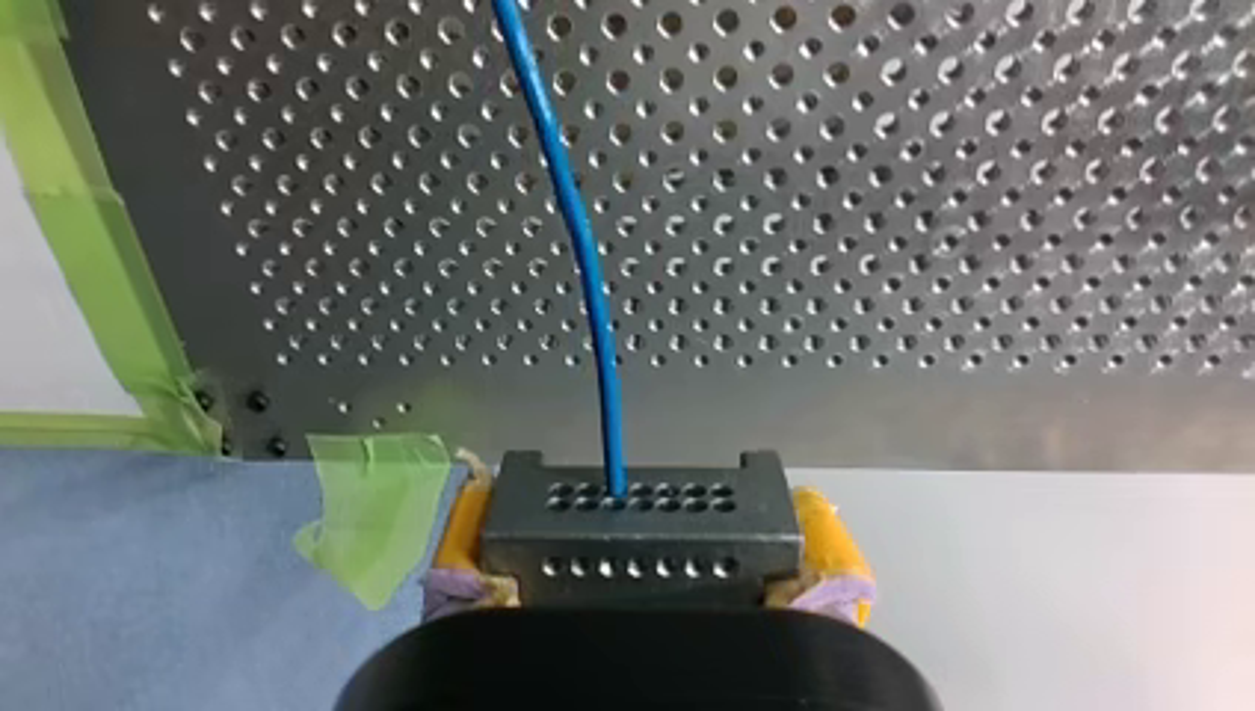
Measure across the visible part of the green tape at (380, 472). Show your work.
Actual size: about 8.3 cm
Opposite edges: (357, 597), (382, 436)
Size in pixels = sqrt((382 - 357)^2 + (597 - 436)^2) = 163 px
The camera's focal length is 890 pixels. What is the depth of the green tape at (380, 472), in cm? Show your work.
Distance from the camera = focal length * actual size / size in pixels = 890 * 8.3 / 163 = 45.3 cm
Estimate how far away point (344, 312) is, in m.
0.41
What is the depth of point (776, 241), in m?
0.37
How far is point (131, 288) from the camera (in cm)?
41.3
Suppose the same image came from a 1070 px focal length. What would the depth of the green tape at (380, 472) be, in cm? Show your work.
Distance from the camera = focal length * actual size / size in pixels = 1070 * 8.3 / 163 = 54.5 cm
